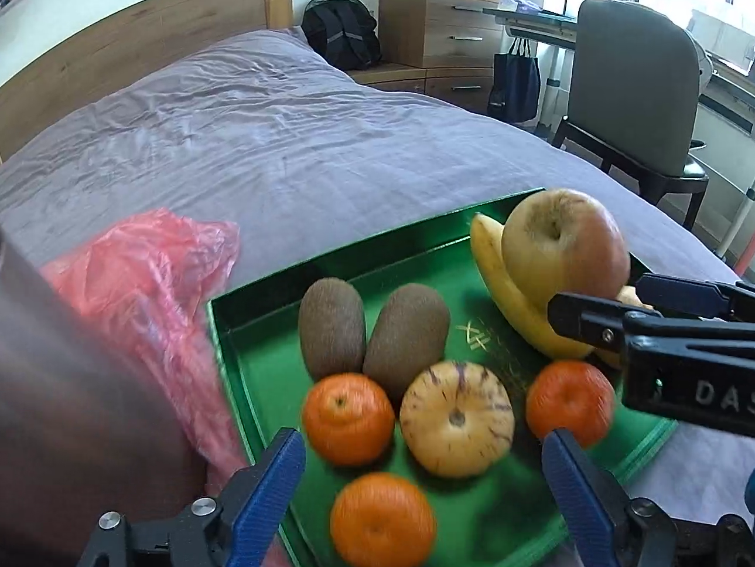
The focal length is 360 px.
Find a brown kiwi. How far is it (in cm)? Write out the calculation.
Position in the image: (331, 323)
Edge pixels: (298, 332), (365, 324)
Size in the image = sqrt((365 - 298)^2 + (332 - 324)^2) = 67 px
True size ≈ 3.9 cm
Depth = focal length * true size / size in the image = 360 * 3.9 / 67 = 21.0 cm
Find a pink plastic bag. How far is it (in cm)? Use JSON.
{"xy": [143, 281], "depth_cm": 19.6}
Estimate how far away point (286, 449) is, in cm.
10.3
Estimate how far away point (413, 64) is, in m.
1.27
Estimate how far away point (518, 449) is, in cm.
18.2
